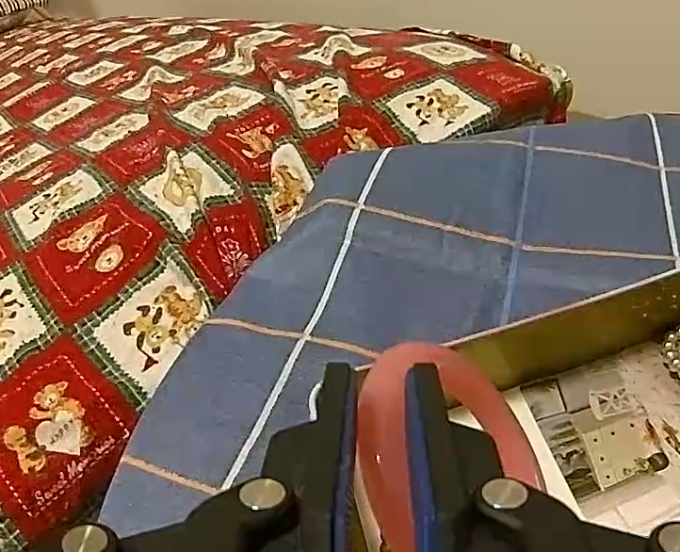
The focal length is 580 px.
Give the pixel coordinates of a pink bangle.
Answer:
[488, 402]

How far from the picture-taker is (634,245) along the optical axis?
0.298 m

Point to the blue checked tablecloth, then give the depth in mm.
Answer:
[464, 204], 333 mm

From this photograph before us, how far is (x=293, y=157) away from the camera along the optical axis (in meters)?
0.411

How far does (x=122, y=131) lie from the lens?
1.728 ft

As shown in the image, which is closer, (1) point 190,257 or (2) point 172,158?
(1) point 190,257

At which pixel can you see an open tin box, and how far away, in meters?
[671, 294], 0.224 meters

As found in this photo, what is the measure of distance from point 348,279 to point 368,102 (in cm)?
22.9

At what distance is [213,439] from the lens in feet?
0.802

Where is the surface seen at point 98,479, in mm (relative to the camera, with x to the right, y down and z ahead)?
(-128, 109, 274)

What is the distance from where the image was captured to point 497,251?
311 mm

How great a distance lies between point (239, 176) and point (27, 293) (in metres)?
0.174

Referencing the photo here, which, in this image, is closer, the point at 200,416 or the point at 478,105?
the point at 200,416

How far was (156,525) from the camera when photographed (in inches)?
8.40

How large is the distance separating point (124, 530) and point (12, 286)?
21.9cm

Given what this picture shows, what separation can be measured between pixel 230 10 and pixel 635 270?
7.166ft

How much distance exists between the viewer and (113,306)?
1.110 ft

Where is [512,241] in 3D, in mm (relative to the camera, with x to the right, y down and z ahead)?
(97, -19, 314)

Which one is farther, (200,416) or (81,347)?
(81,347)

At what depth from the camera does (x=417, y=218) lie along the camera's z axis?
1.073 feet
